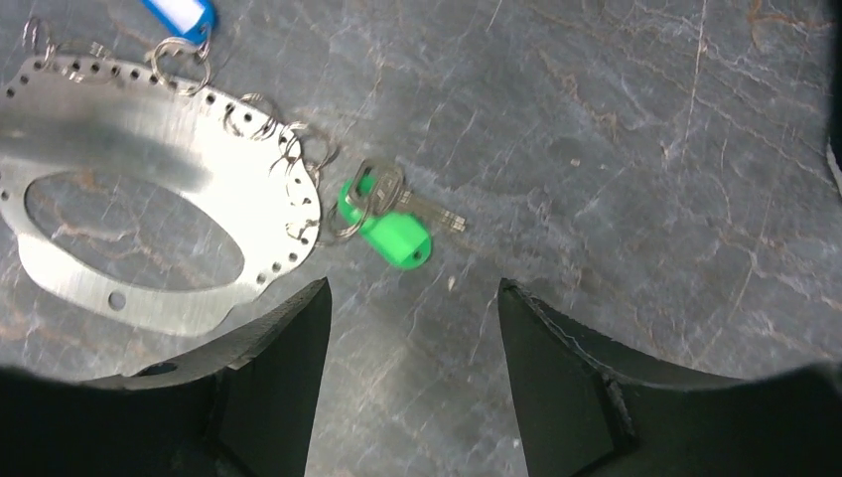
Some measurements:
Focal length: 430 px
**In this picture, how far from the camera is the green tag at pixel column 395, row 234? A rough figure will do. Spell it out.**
nineteen centimetres

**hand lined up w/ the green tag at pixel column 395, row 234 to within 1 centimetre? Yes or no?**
no

